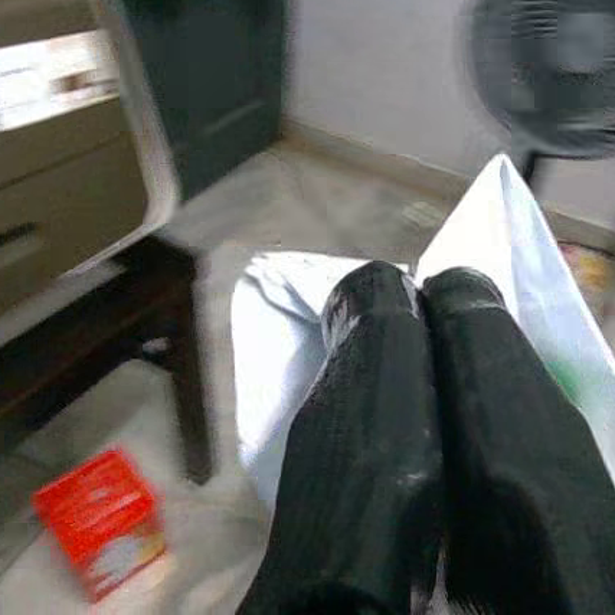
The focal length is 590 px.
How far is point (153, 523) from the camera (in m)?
0.754
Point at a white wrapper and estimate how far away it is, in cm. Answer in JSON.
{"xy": [532, 271], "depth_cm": 12.2}
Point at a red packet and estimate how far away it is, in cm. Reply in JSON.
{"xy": [101, 520], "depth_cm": 71.1}
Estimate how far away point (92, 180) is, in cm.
46.5
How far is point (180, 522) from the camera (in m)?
0.833
